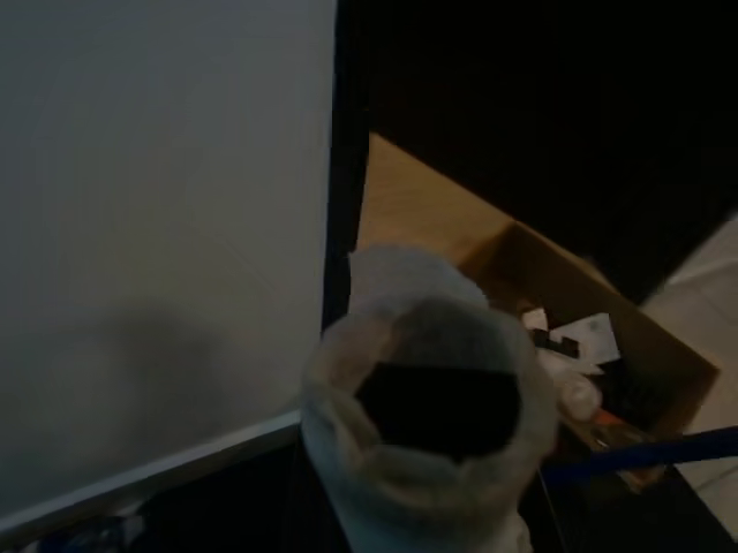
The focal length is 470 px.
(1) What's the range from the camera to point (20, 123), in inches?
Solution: The camera is separated from point (20, 123) by 9.4 inches.
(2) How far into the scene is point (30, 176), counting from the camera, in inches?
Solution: Point (30, 176) sits 10.3 inches from the camera.
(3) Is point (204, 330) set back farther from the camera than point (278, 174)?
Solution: Yes.
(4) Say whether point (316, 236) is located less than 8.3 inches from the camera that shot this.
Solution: No.
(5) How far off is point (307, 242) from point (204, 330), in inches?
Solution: A straight line from point (204, 330) to point (307, 242) would be 5.1 inches long.
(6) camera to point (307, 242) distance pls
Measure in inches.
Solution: The depth of point (307, 242) is 16.2 inches.
